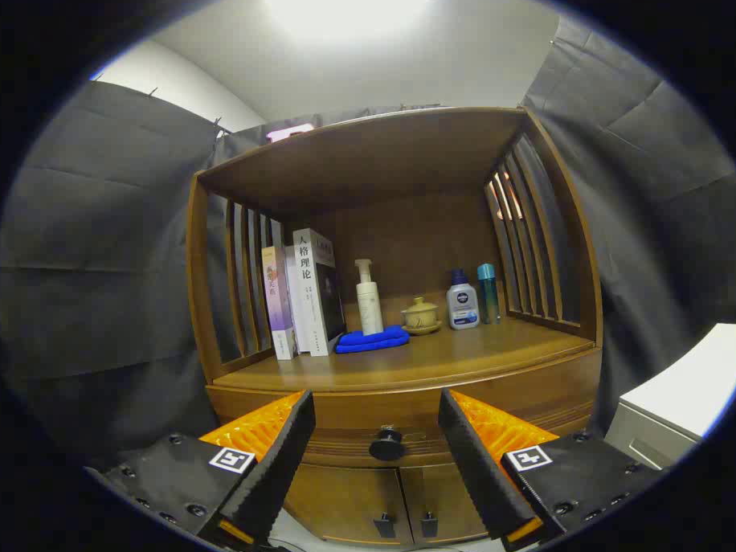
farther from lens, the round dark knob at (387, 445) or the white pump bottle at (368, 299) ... The white pump bottle
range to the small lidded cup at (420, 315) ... 52.2 cm
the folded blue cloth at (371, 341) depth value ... 45.9 cm
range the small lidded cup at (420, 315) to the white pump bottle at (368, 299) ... 11.3 cm
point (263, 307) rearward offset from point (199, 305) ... 16.8 cm
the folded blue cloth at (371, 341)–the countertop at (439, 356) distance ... 14.8 cm
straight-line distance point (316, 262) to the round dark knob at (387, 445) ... 39.1 cm
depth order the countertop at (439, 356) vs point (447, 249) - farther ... Point (447, 249)
